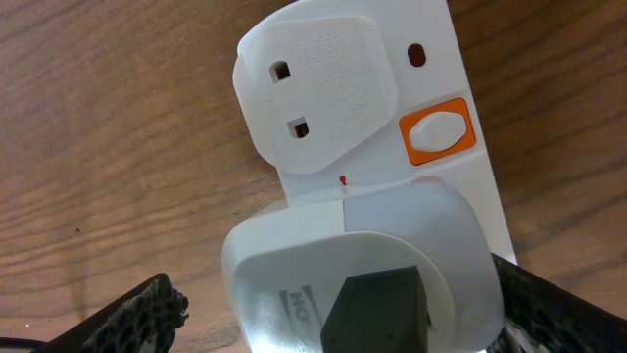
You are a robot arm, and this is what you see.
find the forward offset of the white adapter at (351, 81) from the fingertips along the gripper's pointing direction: approximately 2.5 cm
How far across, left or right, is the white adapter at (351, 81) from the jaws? right by 1.2 cm
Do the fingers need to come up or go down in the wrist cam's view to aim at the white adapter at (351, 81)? up
